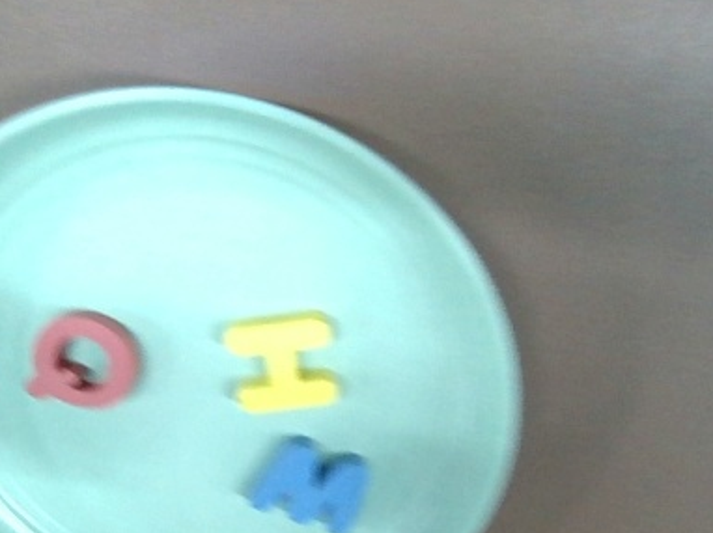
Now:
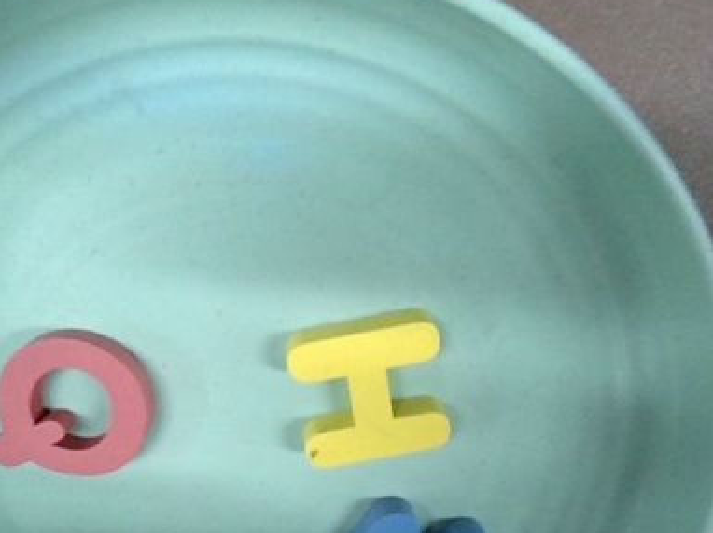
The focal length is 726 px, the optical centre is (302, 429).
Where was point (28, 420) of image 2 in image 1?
[52, 369]
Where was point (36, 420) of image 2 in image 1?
[58, 369]
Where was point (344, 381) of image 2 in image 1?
[268, 355]
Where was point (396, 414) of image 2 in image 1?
[300, 380]
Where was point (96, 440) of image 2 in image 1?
[97, 385]
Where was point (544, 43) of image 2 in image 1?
[380, 166]
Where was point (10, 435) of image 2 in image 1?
[40, 378]
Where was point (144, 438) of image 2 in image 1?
[130, 386]
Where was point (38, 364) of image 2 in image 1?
[60, 333]
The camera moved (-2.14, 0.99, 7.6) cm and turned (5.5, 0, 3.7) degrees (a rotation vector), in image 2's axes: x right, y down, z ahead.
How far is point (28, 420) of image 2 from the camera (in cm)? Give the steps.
In image 1: (52, 369)
Lens distortion: small
With the camera's turn undone = (52, 369) rotated by (-5.5, 0, -3.7) degrees = (51, 455)
Disparity in y = 455 − 420 = 35 px
Pixels from centre = 455 − 429 = 26 px
Depth = (focal length × move down − pixels from centre × move ahead) ÷ disparity = (726 × 0.99 − 26 × 7.6) ÷ 35 = (718.74 − 197.6) ÷ 35 = 521.14 ÷ 35 = 14.9 cm
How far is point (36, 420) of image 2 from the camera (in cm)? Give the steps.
In image 1: (58, 369)
Lens distortion: small
With the camera's turn undone = (58, 369) rotated by (-5.5, 0, -3.7) degrees = (57, 455)
Disparity in y = 455 − 420 = 35 px
Pixels from centre = 455 − 429 = 26 px
Depth = (focal length × move down − pixels from centre × move ahead) ÷ disparity = (726 × 0.99 − 26 × 7.6) ÷ 35 = (718.74 − 197.6) ÷ 35 = 521.14 ÷ 35 = 14.9 cm
